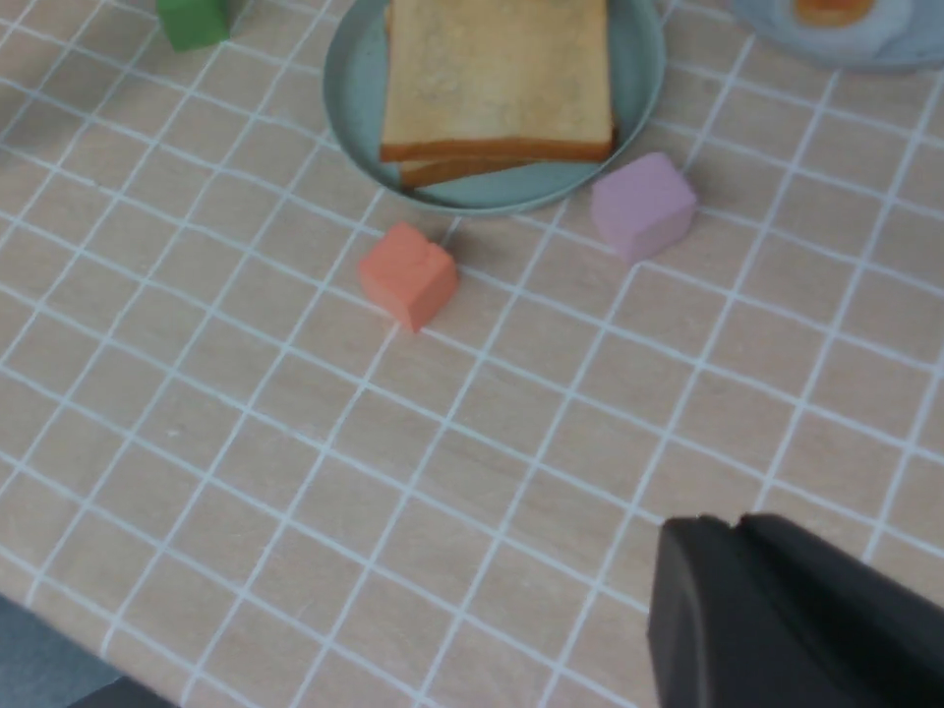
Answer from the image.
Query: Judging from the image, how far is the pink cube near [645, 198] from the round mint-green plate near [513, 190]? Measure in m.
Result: 0.078 m
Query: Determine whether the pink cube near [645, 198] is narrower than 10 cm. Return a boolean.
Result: true
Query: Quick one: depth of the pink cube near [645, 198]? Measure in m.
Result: The depth is 0.438 m.
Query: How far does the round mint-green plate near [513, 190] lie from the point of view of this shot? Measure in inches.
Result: That's 19.3 in.
